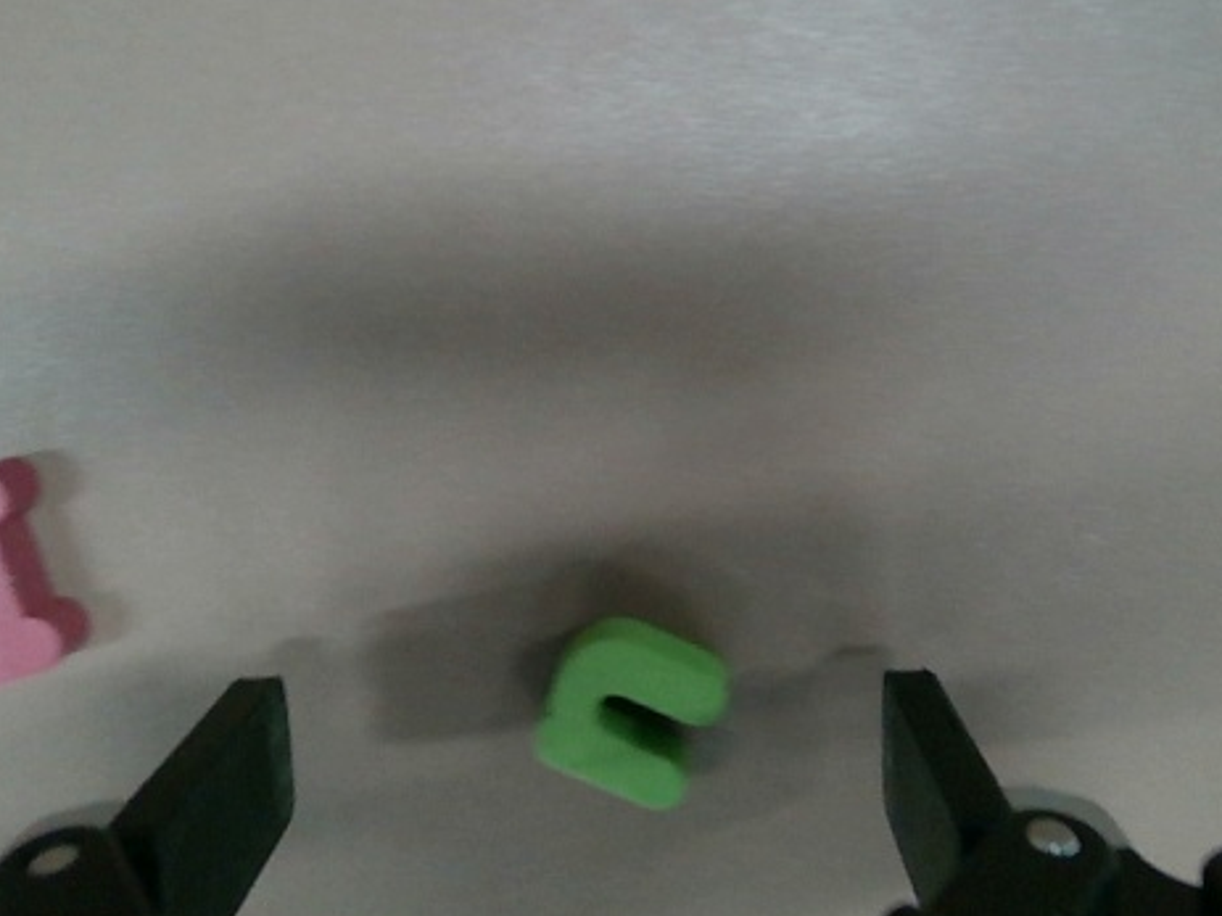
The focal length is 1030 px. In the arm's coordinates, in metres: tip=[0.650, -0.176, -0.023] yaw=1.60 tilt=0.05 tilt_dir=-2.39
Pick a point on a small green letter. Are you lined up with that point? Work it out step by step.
Small green letter: at (626, 711)
Going straight down, the gripper lands at: (588, 689)
Gap right in the image ≈ 0.007 m
Gap up in the image ≈ 0.002 m
Image right, in the arm's axes = (cos(yaw), sin(yaw)) = (cos(1.60), sin(1.60)) = (-0.029, 1.000)
Image up, in the arm's axes = (-sin(yaw), cos(yaw)) = (-1.000, -0.029)
Move = gap right × image right + gap up × image up = 0.007 × (-0.029, 1.000) + 0.002 × (-1.000, -0.029) = (-0.002, 0.007) m
New position = tip + move = (0.650, -0.176) + (-0.002, 0.007) = (0.648, -0.169) m
Length of the move = √((-0.002)² + 0.007²) = 0.007 m
Lined up (within 0.02 m)? 0.007 < 0.02, so yes
